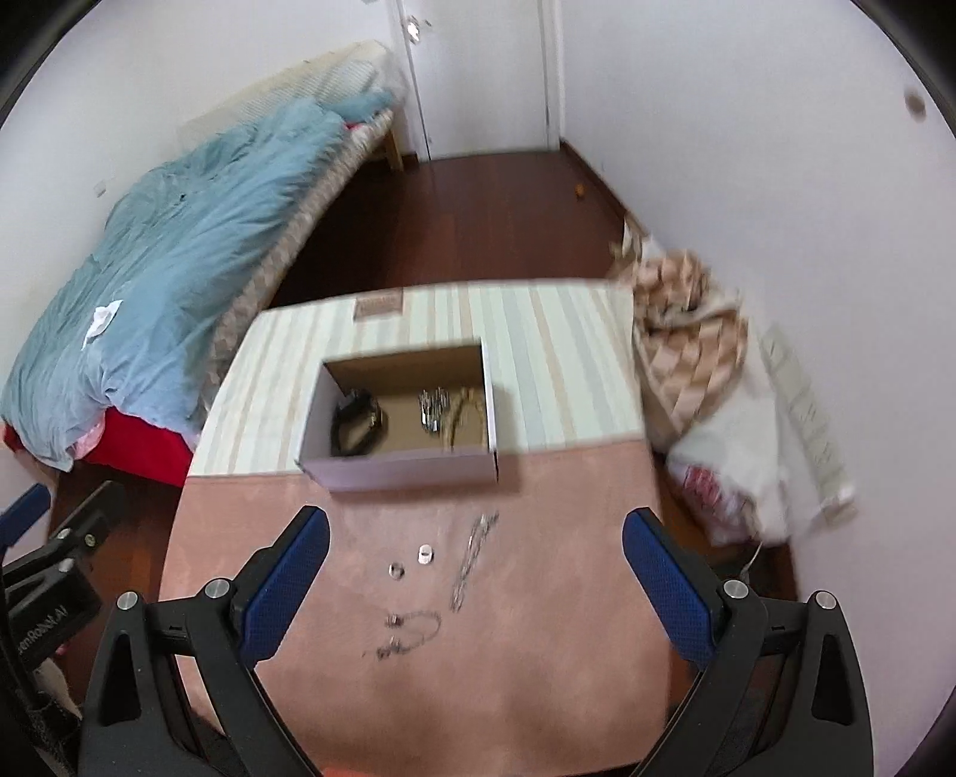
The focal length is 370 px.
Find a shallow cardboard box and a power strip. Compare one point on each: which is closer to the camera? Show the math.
Shallow cardboard box: pixel (410, 457), depth ≈ 29.8 cm
Power strip: pixel (791, 381), depth ≈ 55.2 cm
Compare the depths: 29.8 < 55.2
Answer: shallow cardboard box
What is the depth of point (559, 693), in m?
0.23
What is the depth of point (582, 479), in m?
0.34
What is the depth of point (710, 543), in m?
0.65
